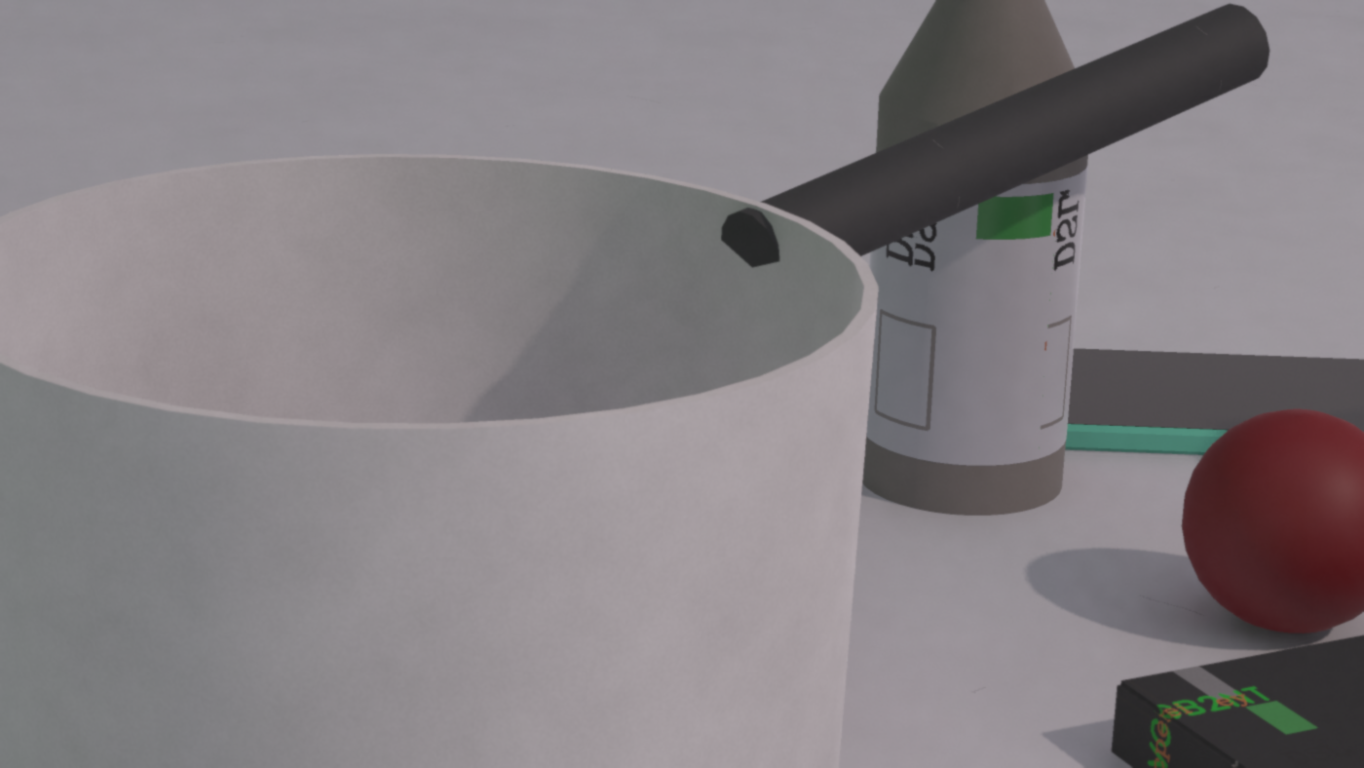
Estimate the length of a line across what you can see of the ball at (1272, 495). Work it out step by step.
Physical span ≈ 5.4 cm
Endpoints: (1272, 411), (1272, 630)
Span in pixels = 630 - 411 = 219 px
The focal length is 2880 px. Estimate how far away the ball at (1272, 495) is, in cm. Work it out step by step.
Distance = focal length * physical span / span in pixels = 2880 * 5.4 / 219 = 71.0 cm
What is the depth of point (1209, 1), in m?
1.53
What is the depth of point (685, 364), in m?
0.70
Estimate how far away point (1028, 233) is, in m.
0.78
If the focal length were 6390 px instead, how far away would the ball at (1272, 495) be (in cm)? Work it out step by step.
Distance = focal length * physical span / span in pixels = 6390 * 5.4 / 219 = 157.6 cm
